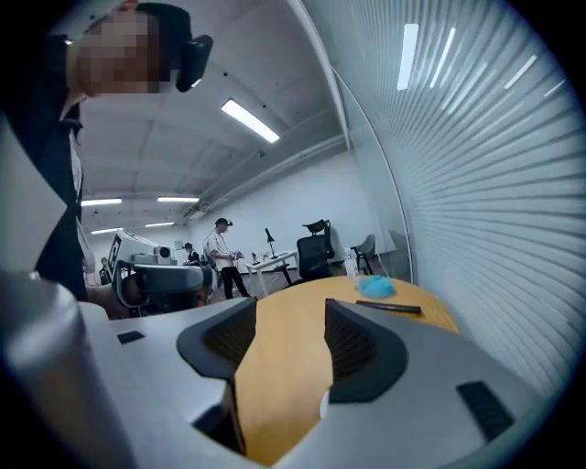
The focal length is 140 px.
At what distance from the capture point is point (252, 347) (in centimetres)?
38.9

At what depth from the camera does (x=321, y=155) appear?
3.093 meters

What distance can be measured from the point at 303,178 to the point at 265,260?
7.643 ft

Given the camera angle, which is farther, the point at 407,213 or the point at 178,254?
the point at 178,254

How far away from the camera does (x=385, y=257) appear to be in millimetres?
1899

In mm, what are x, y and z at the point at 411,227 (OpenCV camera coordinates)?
(722, -31, 683)

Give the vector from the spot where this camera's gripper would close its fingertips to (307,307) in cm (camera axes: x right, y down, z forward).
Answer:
(7.6, 29.2, 48.5)

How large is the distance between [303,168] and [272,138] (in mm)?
1322

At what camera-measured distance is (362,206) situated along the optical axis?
9.170ft

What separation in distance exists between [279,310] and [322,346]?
31.8cm

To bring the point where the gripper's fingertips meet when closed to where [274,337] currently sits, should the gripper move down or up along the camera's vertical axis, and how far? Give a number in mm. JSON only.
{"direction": "down", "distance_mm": 325}

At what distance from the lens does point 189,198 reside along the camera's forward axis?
3216 millimetres

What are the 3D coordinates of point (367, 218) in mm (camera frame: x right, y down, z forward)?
(1636, -311, 2771)

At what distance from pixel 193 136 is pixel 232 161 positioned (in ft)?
4.466

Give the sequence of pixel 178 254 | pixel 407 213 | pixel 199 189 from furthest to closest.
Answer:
pixel 178 254
pixel 199 189
pixel 407 213

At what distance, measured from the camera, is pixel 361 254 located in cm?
160.7

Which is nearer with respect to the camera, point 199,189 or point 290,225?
point 290,225

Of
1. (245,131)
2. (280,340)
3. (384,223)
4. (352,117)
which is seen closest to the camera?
(280,340)

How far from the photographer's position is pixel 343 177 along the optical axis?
291.5 cm

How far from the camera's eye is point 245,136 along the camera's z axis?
9.133 ft

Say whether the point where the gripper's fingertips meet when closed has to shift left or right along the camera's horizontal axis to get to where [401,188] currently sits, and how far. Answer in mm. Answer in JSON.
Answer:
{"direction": "right", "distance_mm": 661}

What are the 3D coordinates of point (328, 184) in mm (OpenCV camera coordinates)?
(851, -1141, 3108)

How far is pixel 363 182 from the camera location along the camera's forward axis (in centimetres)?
230.6

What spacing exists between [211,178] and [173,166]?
1.237 metres

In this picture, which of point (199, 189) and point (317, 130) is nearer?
point (317, 130)

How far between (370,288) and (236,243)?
4707mm

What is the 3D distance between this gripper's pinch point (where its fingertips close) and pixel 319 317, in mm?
490
